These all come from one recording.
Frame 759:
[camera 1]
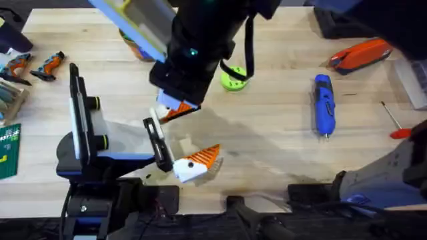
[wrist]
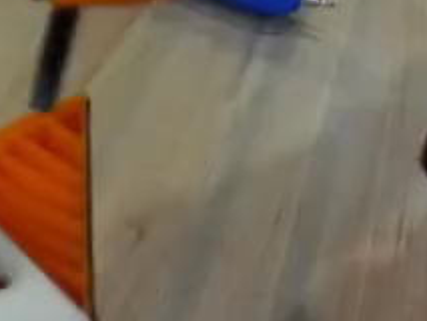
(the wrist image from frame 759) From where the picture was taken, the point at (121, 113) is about 0.451m away.
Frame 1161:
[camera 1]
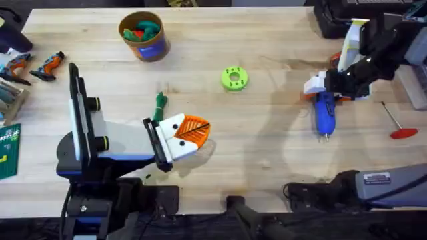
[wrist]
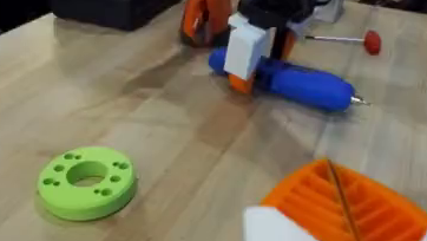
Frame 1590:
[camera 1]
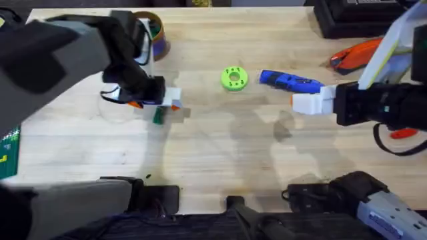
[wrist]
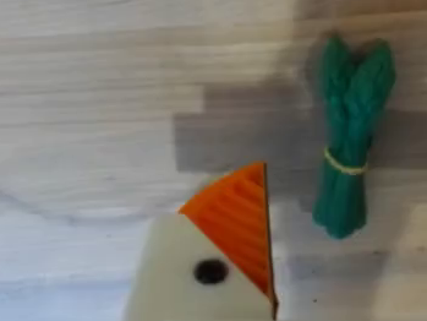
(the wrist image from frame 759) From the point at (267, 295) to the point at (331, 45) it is 0.240m.
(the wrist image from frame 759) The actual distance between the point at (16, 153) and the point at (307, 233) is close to 0.255m.
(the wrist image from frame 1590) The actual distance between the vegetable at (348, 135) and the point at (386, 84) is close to 0.027m.
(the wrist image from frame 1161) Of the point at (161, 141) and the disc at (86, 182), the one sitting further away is the point at (161, 141).
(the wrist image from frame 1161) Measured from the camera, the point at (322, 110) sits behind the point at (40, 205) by 0.158m.
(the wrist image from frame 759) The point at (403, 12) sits 0.598m from the camera.
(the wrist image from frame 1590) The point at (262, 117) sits 0.214m from the camera.
